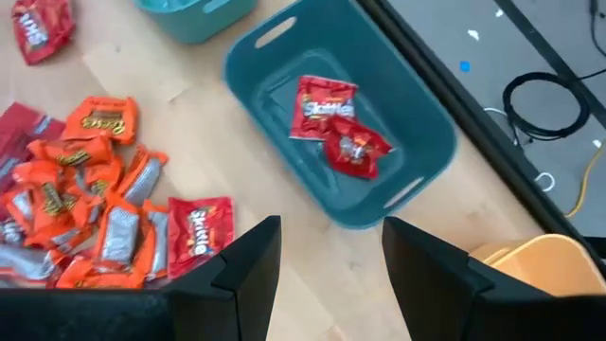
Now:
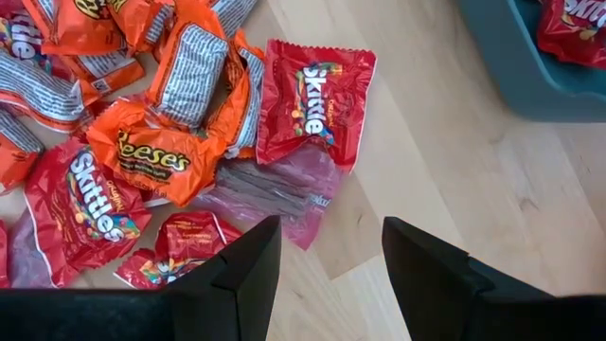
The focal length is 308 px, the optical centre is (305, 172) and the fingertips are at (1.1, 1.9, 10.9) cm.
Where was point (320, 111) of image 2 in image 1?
[204, 238]
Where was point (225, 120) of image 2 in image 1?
[143, 258]
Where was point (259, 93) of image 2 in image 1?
[166, 234]
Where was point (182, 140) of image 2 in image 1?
[117, 277]
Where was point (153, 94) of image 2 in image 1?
[97, 251]
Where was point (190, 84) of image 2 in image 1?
[119, 241]
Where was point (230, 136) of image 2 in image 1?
[147, 267]
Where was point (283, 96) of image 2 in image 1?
[181, 231]
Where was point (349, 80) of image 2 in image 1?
[220, 215]
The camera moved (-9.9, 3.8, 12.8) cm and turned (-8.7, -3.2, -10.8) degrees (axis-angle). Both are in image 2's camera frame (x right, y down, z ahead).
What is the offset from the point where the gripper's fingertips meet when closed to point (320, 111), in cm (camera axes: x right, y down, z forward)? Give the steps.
In image 1: (204, 238)
Lens distortion: small
Without the rotation = (204, 238) rotated by (8.7, 3.2, 10.8) degrees = (218, 172)
Parallax in x = 218 - 320 = -102 px
Pixels from centre = 218 - 305 = -87 px
Depth = (focal length * move right - pixels from centre * move ahead) / parallax = (308 * (-9.9) - (-87) * 12.8) / (-102) = (-3049.2 - (-1113.6)) / (-102) = -1935.6 / (-102) = 19.0 cm
Right of the camera = (x - centre x) * depth / focal length = (320 - 305) * 19.0 / 308 = 0.9 cm
Down from the camera = (y - centre y) * depth / focal length = (111 - 172) * 19.0 / 308 = -3.8 cm
Offset = (right, down, depth) - fingertips = (0.9, -3.8, 19.0) - (1.1, 1.9, 10.9) = (-0.2, -5.7, 8.1) cm
Between the fingers? no
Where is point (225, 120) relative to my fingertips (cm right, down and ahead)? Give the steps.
In image 1: (143, 258)
Lens distortion: small
Without the rotation = (143, 258) rotated by (8.7, 3.2, 10.8) degrees = (159, 180)
Parallax in x = 159 - 225 = -66 px
Pixels from centre = 159 - 305 = -146 px
Depth = (focal length * move right - pixels from centre * move ahead) / parallax = (308 * (-9.9) - (-146) * 12.8) / (-66) = (-3049.2 - (-1868.8)) / (-66) = -1180.4 / (-66) = 17.9 cm
Right of the camera = (x - centre x) * depth / focal length = (225 - 305) * 17.9 / 308 = -4.6 cm
Down from the camera = (y - centre y) * depth / focal length = (120 - 172) * 17.9 / 308 = -3.0 cm
Offset = (right, down, depth) - fingertips = (-4.6, -3.0, 17.9) - (1.1, 1.9, 10.9) = (-5.7, -4.9, 7.0) cm
Between the fingers? no
